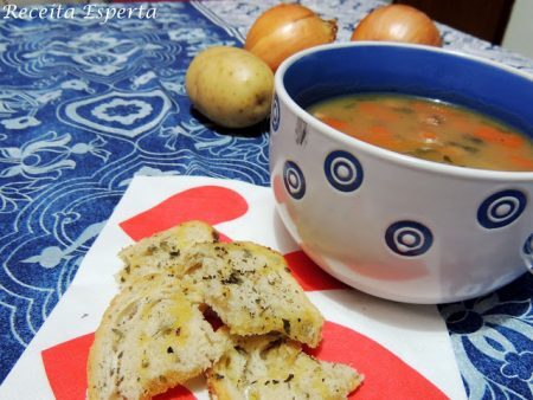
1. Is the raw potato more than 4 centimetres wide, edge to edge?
yes
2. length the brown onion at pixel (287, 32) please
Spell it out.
eight centimetres
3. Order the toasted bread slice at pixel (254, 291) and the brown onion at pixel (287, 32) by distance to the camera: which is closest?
the toasted bread slice
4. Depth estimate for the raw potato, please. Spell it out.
fifty-five centimetres
